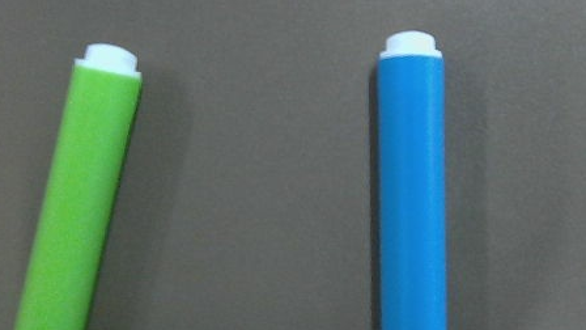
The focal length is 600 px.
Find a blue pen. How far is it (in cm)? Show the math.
Position in the image: (411, 128)
Edge pixels: (381, 225), (444, 224)
Size in pixels = √((444 - 381)² + (225 - 224)²) = 63 px
Physical size ≈ 1.5 cm
Distance = focal length × physical size / size in pixels = 600 × 1.5 / 63 = 14.3 cm
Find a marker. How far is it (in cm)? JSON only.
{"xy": [103, 91], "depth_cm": 14.1}
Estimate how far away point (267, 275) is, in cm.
15.3
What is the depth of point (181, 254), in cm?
15.3
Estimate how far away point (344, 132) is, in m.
0.155
